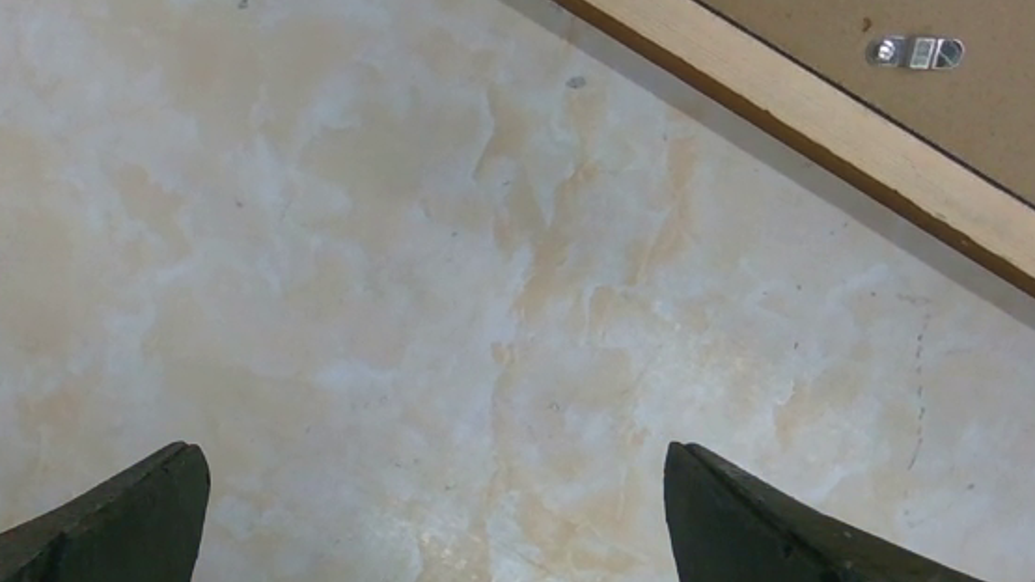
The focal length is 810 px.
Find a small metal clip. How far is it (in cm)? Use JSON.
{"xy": [916, 53], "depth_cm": 22.3}
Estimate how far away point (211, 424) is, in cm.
28.2
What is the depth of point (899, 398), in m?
0.25
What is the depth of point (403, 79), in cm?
25.5
